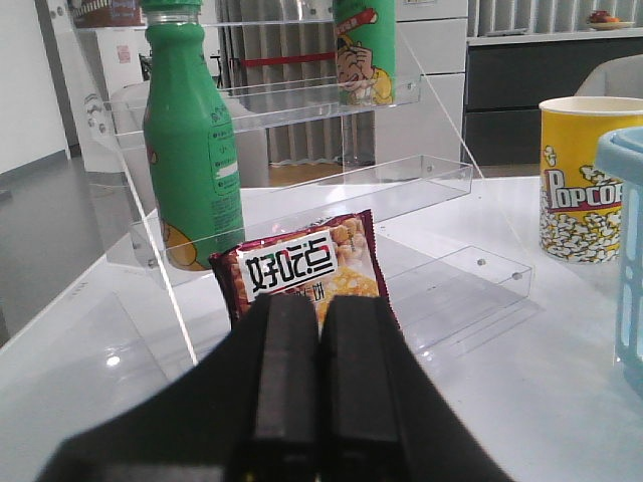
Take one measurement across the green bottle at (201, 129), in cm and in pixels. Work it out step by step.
True span: about 6.5 cm
Edges: (145, 138), (233, 125)
Span in the image = sqrt((233 - 145)^2 + (138 - 125)^2) = 89 px
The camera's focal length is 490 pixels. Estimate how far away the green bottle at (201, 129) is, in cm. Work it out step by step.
Depth = focal length * true span / span in the image = 490 * 6.5 / 89 = 35.8 cm
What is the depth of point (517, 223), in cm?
71.1
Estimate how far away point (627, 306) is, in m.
0.375
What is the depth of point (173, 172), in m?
0.364
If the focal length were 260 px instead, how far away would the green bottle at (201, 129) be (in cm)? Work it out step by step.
Depth = focal length * true span / span in the image = 260 * 6.5 / 89 = 19.0 cm
